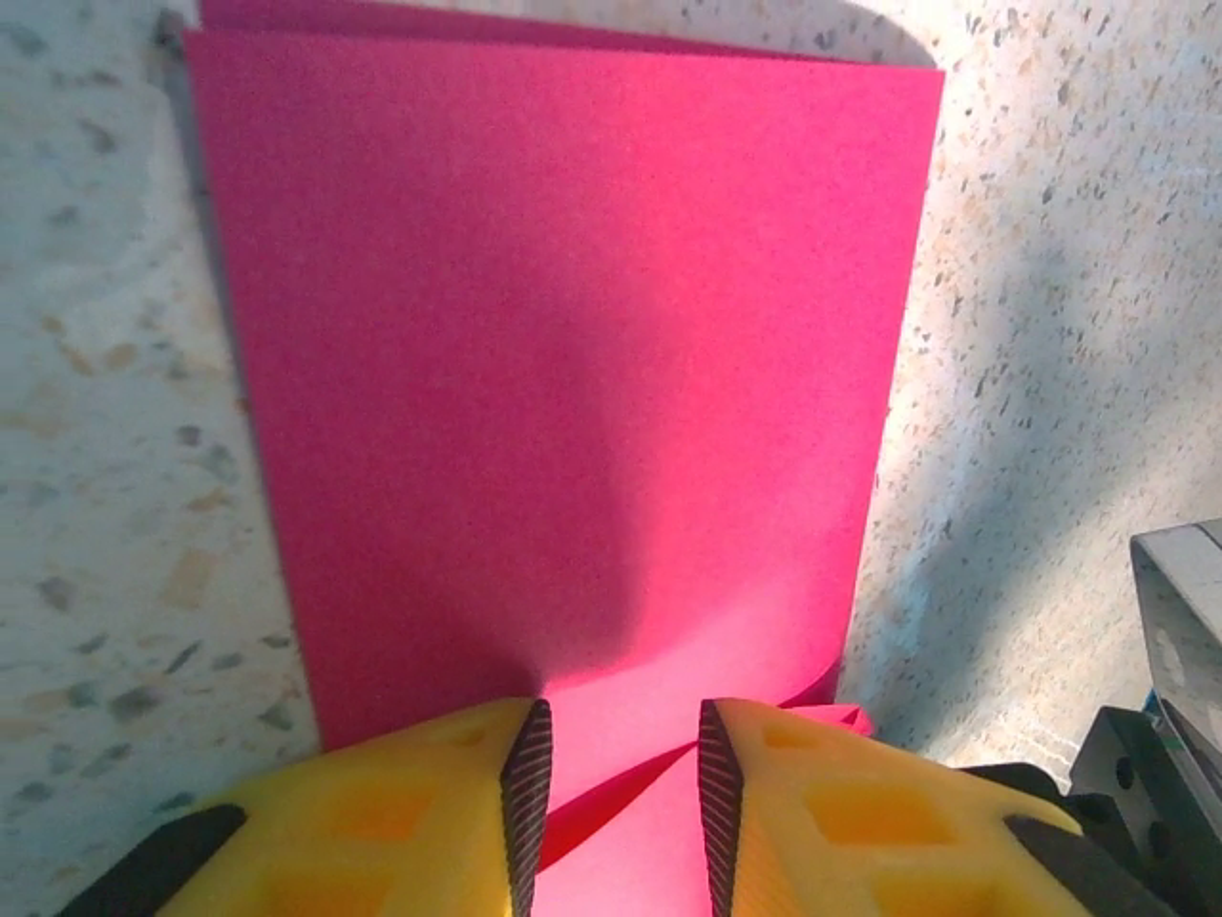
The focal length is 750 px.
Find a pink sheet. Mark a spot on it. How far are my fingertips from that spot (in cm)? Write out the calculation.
Where the fingertips would meet: pixel (621, 730), depth ≈ 9.3 cm
Pink sheet: pixel (569, 297), depth ≈ 7.4 cm
Forward = object depth − fingertip depth = 7.4 − 9.3 = -1.9 cm
Right of the fingertips ≈ -0.5 cm
Down from the fingertips ≈ -5.0 cm
Total distance = √(forward² + right² + down²) = √((-1.9)² + (-0.5)² + (-5.0)²) = 5.4 cm
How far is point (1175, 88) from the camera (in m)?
0.159
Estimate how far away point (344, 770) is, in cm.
6.9
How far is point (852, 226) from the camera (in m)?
0.100
